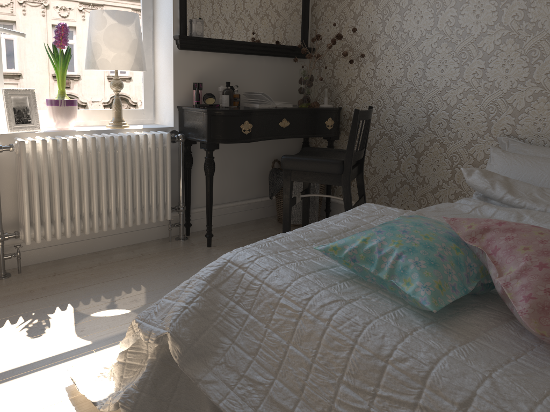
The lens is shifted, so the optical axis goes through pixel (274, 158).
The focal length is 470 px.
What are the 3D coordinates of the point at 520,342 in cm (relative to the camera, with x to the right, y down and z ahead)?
(46, 35, 89)

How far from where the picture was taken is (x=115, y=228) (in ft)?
8.52

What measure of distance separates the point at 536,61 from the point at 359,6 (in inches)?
48.1

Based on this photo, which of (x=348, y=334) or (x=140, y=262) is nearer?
(x=348, y=334)

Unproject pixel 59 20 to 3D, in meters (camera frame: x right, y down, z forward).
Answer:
(-1.21, -0.78, 2.66)

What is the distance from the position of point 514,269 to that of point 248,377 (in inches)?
24.9

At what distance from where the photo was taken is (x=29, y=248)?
97.4 inches

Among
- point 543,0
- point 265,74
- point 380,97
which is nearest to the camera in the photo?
point 543,0

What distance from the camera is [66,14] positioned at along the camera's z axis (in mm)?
2677

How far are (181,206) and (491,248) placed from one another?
2141 mm

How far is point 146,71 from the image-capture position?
3013mm

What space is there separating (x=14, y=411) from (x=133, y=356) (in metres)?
0.38

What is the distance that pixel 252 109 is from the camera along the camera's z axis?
2750mm

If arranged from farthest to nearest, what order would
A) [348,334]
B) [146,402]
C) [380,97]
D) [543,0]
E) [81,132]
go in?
[380,97], [81,132], [543,0], [146,402], [348,334]

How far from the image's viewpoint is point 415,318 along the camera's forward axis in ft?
3.20

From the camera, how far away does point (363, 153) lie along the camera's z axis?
2.83 metres

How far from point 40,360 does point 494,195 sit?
184 centimetres

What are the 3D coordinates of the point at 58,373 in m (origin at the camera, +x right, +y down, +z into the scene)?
(-0.72, 0.72, 1.58)

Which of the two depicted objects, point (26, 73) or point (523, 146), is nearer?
point (523, 146)

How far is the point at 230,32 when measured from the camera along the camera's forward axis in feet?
10.1

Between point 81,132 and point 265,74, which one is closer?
point 81,132

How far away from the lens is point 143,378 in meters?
1.22

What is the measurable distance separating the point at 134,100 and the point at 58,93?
0.52 meters
